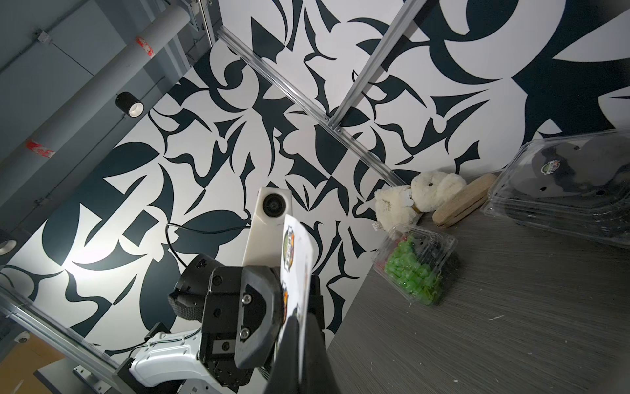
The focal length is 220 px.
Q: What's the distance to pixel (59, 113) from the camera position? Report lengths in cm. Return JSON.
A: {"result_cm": 164.8}
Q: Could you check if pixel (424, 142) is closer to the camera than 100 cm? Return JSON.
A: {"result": true}
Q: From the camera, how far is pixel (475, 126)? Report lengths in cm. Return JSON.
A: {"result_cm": 53.1}
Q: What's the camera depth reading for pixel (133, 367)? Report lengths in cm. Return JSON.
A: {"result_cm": 37.4}
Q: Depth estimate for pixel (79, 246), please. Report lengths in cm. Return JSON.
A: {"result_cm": 66.3}
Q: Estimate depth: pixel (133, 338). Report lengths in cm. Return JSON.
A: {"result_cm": 66.4}
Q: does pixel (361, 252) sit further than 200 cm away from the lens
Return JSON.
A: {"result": false}
